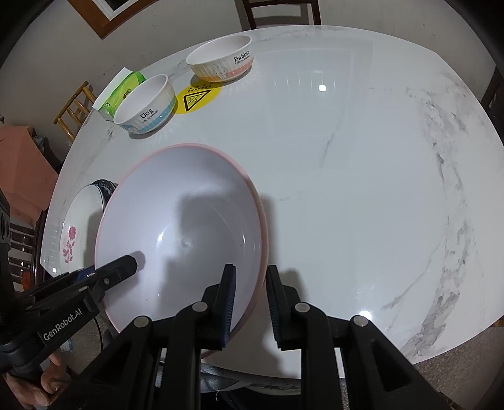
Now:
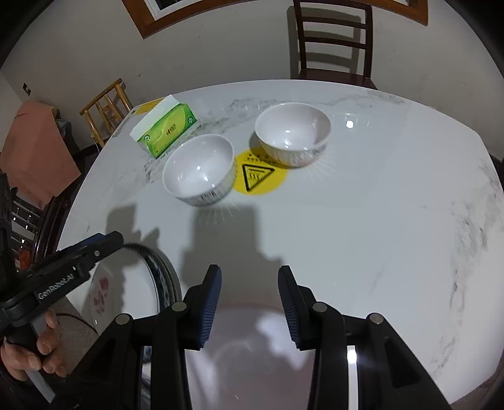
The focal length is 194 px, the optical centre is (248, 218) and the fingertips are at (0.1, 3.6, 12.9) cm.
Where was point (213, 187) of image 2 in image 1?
[149, 104]
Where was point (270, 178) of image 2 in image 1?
[206, 96]
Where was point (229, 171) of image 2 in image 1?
[162, 90]
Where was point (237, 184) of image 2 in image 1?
[179, 109]
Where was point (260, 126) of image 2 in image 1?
[190, 59]
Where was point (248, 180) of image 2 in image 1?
[187, 104]
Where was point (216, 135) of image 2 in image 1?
[157, 76]
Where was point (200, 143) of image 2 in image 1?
[143, 85]
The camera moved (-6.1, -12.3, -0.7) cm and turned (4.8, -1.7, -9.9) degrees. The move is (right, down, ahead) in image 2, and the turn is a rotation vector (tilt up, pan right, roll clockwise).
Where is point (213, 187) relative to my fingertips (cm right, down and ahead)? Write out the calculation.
Same point in image 1: (149, 104)
Lens distortion: too large to triangulate
Estimated depth ≈ 23.3 cm
Right of the camera = (x − centre x) × depth ÷ focal length = (213 − 248) × 23.3 ÷ 194 = -4.2 cm
Down from the camera = (y − centre y) × depth ÷ focal length = (187 − 218) × 23.3 ÷ 194 = -3.7 cm
From the fingertips = (right, down, depth) − fingertips = (-4.2, -3.7, 23.3) − (0.1, 3.6, 12.9) = (-4.3, -7.3, 10.4) cm
Between the fingers? no
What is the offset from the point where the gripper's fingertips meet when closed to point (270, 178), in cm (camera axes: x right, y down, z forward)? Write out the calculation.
Same point in image 1: (206, 96)
Lens distortion: too large to triangulate
Estimated depth ≈ 29.2 cm
Right of the camera = (x − centre x) × depth ÷ focal length = (270 − 248) × 29.2 ÷ 194 = 3.3 cm
Down from the camera = (y − centre y) × depth ÷ focal length = (178 − 218) × 29.2 ÷ 194 = -6.0 cm
From the fingertips = (right, down, depth) − fingertips = (3.3, -6.0, 29.2) − (0.1, 3.6, 12.9) = (3.2, -9.6, 16.3) cm
Between the fingers? no
